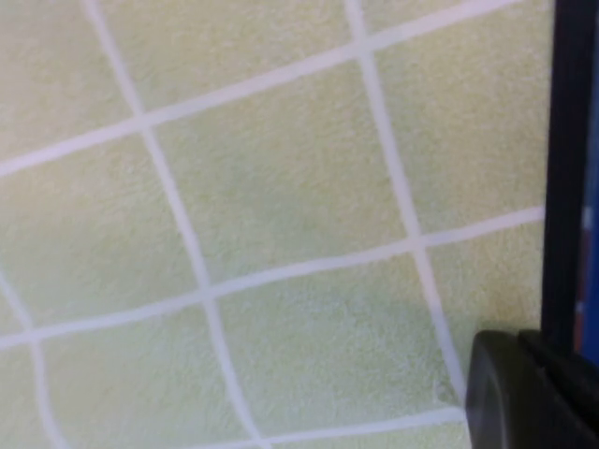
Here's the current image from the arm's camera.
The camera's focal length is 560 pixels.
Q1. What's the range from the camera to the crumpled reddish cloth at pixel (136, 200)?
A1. This image doesn't seem to have a crumpled reddish cloth in it.

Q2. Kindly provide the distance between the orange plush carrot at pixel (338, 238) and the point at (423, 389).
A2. I don't see the orange plush carrot anywhere in the frame.

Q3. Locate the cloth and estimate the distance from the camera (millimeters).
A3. (281, 187), 119 millimetres

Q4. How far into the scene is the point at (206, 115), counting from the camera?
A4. 117 millimetres or so.

